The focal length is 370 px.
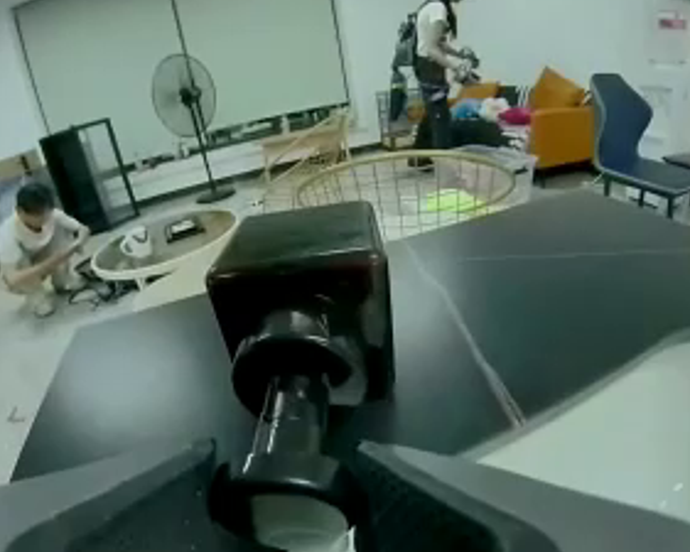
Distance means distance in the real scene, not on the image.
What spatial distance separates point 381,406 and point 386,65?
15.010 feet

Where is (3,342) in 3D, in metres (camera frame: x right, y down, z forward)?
(-1.950, 0.402, 1.591)

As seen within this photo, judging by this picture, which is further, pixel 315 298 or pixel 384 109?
pixel 384 109

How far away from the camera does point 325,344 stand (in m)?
0.12

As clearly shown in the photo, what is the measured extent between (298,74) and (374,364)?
14.391 feet

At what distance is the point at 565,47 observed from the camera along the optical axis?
2.48 m

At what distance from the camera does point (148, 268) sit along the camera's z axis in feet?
3.56

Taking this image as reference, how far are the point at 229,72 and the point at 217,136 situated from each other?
722mm

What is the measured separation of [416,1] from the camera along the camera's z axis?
3.72 meters

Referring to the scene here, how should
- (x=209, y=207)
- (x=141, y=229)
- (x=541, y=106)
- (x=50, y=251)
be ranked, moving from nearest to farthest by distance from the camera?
(x=141, y=229) < (x=50, y=251) < (x=541, y=106) < (x=209, y=207)

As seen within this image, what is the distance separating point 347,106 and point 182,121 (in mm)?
1955

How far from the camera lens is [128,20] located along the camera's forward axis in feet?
9.72

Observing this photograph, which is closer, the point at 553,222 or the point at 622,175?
the point at 553,222

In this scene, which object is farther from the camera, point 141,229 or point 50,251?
point 50,251

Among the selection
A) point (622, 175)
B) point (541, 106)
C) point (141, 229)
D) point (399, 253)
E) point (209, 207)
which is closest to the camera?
point (399, 253)

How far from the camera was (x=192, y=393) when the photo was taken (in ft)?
0.57

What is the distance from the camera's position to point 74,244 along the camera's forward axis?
1827mm

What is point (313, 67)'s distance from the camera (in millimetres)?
3863

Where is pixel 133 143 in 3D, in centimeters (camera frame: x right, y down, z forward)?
(-229.3, -147.8, 352.2)

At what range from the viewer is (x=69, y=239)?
1.91m

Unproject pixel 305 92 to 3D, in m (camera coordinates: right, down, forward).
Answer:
(-0.410, -2.113, 3.956)

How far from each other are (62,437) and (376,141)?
178.88 inches

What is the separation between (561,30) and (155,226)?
10.551 ft
